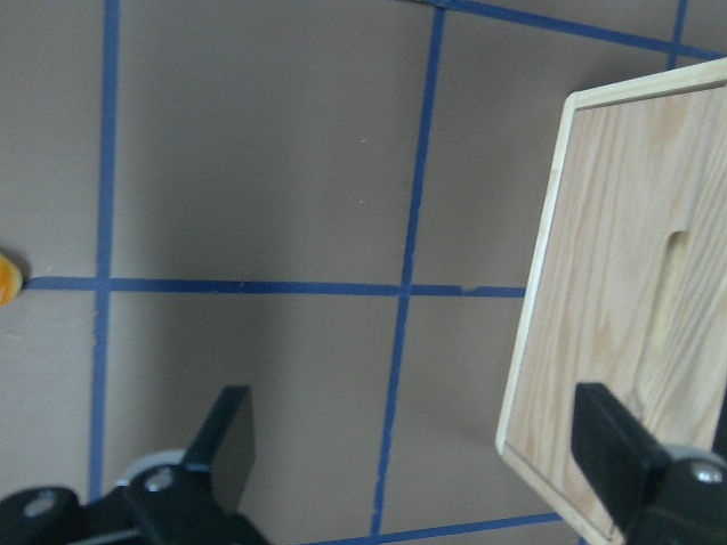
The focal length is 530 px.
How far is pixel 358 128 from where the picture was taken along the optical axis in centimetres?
43.0

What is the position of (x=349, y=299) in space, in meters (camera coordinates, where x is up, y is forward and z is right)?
(-0.023, 0.455, -0.012)

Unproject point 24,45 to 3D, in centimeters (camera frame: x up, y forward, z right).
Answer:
(15.3, 36.0, -22.7)

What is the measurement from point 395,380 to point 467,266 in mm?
121

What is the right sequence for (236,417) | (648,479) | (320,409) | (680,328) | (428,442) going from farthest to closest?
(428,442) > (320,409) > (680,328) > (236,417) > (648,479)

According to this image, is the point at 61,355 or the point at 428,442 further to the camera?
the point at 428,442

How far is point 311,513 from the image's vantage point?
19.05 inches

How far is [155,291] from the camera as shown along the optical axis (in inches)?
16.22

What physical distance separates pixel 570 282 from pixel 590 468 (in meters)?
0.334

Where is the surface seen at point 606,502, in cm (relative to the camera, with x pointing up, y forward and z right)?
(-5.4, 12.3, 5.7)

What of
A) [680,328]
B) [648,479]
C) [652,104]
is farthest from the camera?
[652,104]

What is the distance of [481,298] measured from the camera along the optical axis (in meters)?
0.489

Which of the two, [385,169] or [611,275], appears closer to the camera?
[611,275]

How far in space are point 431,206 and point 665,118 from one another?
184 mm

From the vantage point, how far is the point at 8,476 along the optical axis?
409 mm

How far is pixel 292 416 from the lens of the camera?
462mm

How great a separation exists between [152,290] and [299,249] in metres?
0.117

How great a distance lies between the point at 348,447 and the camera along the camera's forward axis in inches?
18.96

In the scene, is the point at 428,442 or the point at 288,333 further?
the point at 428,442

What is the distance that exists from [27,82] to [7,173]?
0.064m

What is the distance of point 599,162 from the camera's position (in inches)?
16.64

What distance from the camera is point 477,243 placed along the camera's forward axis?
0.477 metres

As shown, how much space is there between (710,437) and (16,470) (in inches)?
18.95
